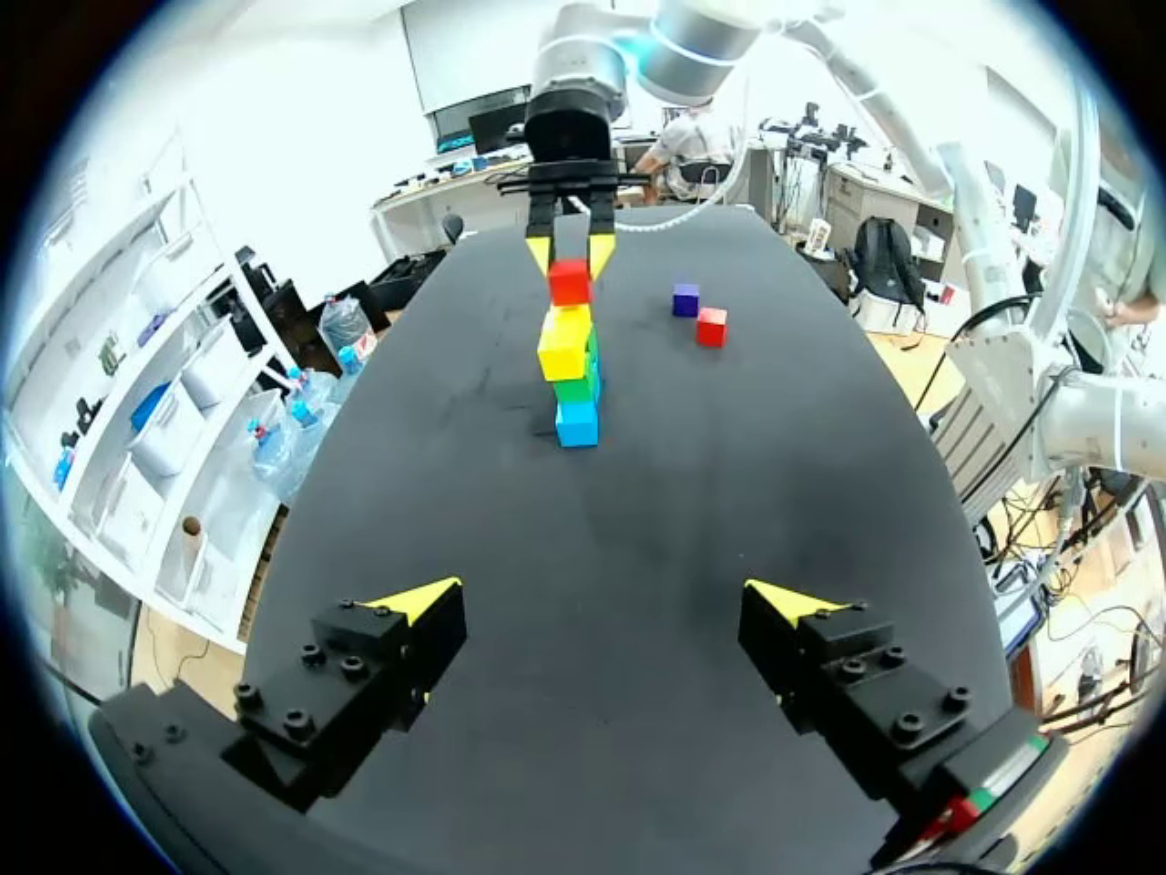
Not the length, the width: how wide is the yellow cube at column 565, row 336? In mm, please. Close to 36 mm.
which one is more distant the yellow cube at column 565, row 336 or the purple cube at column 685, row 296 The purple cube is farther.
